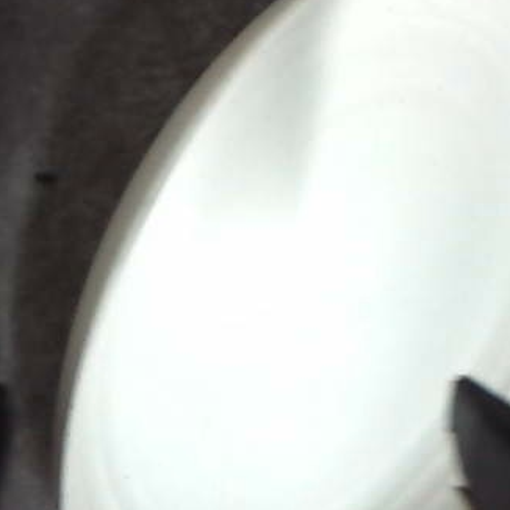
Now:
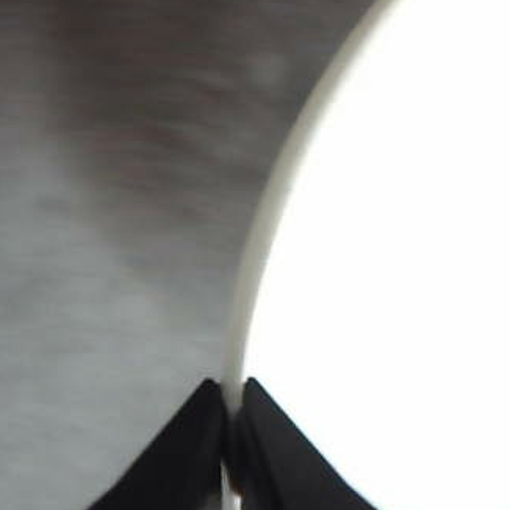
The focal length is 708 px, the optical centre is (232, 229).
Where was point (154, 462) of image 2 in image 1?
on the gripper
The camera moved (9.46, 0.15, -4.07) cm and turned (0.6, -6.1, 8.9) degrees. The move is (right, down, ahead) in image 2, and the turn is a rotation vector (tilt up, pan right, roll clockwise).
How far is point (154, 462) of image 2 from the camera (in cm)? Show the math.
Same point in image 1: it moves with the camera, so can't triangulate
Depth by eye ≈ 9.3 cm
